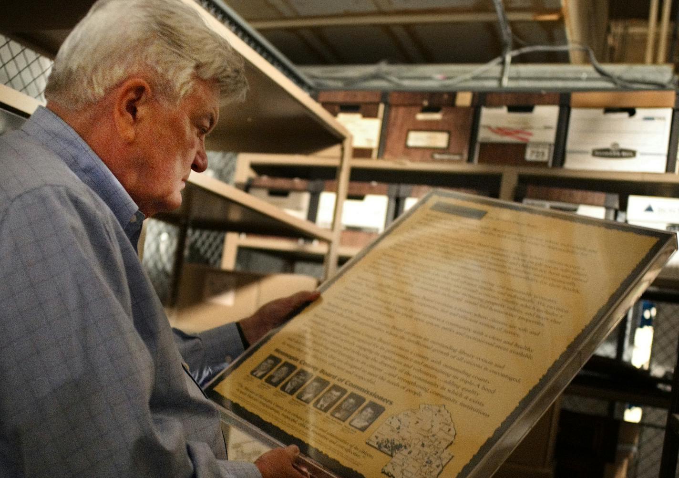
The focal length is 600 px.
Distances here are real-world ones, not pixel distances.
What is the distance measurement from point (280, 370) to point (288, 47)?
3000mm

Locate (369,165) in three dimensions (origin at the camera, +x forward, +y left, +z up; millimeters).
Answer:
(2619, -133, 322)

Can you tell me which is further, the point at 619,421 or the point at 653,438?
the point at 653,438

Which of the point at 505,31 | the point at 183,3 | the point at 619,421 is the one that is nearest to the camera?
the point at 183,3

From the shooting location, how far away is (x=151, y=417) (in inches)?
26.0

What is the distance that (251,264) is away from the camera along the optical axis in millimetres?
3020

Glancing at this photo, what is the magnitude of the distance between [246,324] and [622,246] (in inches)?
29.2

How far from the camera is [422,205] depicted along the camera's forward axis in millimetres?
1245

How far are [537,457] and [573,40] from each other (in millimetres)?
2258

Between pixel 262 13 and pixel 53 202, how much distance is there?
2815 millimetres

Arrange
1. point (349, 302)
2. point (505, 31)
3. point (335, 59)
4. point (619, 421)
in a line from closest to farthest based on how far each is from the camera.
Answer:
point (349, 302), point (619, 421), point (505, 31), point (335, 59)

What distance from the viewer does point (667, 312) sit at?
9.82 ft

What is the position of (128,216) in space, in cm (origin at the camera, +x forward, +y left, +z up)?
(76, 27, 3)

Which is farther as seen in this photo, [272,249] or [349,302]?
[272,249]

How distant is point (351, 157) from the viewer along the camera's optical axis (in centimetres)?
256

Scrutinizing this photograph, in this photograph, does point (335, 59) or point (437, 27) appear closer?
point (437, 27)

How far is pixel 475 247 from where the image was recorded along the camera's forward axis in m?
1.08

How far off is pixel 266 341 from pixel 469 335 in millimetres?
371

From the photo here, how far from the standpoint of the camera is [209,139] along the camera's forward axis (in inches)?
81.1

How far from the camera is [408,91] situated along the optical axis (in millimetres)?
2662

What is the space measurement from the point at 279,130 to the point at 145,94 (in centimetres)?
130

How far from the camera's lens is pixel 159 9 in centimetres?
76

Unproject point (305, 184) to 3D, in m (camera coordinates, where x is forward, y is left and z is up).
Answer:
(2.66, 0.15, 0.24)
